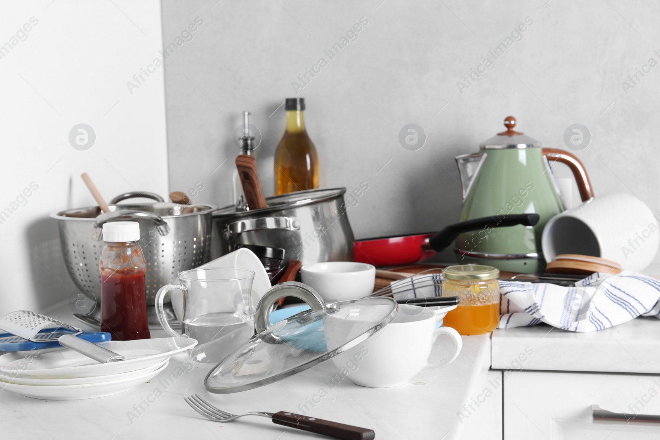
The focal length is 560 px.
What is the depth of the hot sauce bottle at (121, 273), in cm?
72.4
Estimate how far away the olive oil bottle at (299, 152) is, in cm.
126.9
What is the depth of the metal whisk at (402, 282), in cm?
88.1
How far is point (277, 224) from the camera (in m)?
0.973
